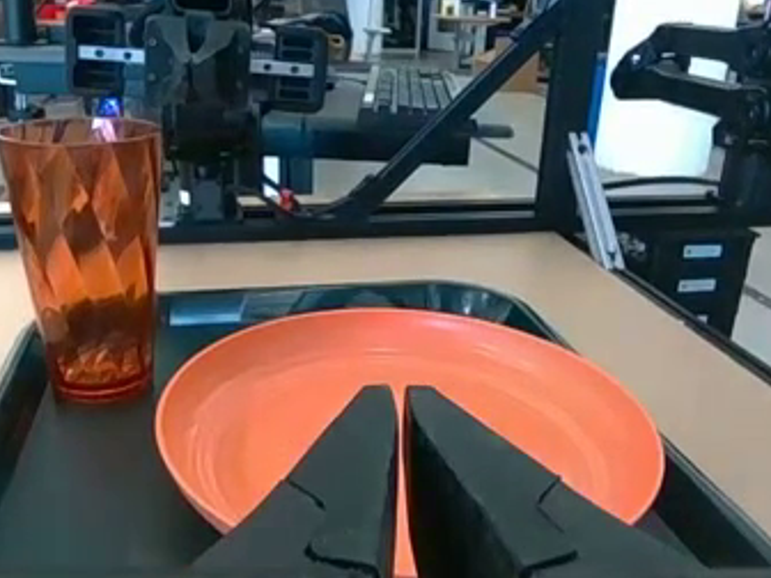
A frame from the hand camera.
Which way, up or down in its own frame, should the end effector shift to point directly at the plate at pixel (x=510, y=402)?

down

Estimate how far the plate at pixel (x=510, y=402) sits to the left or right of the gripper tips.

right 9.0 cm

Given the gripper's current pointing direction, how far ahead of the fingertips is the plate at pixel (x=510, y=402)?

about 28.0 cm

